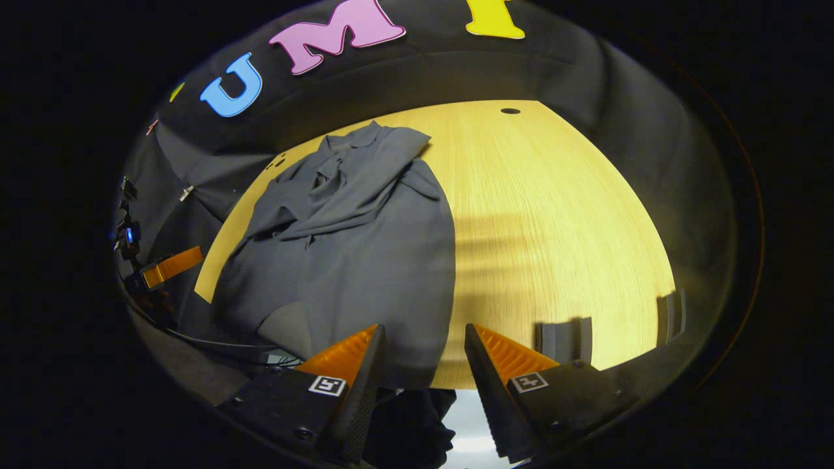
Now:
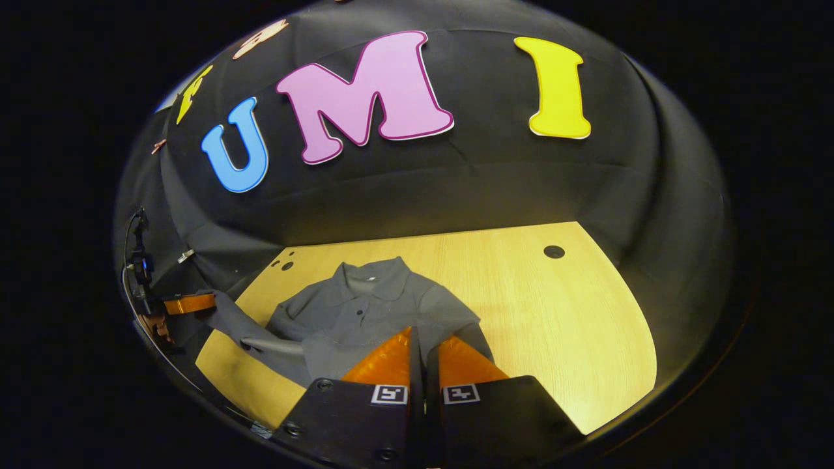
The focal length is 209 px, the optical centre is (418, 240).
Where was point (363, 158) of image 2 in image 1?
[339, 62]
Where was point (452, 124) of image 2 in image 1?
[404, 32]
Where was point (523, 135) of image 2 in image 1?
[464, 35]
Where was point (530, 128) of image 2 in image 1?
[467, 30]
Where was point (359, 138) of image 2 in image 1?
[336, 50]
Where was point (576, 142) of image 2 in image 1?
[514, 40]
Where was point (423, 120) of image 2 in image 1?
[382, 33]
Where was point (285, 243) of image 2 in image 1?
[276, 150]
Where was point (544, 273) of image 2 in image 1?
[492, 122]
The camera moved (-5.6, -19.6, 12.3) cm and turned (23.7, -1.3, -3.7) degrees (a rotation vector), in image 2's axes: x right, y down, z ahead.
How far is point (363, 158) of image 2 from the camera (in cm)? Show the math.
Match in image 1: (339, 62)
Lens distortion: too large to triangulate
Depth by eye ≈ 41.7 cm
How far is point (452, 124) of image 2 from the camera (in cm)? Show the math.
Match in image 1: (404, 32)
Lens distortion: too large to triangulate
Depth by eye ≈ 34.2 cm
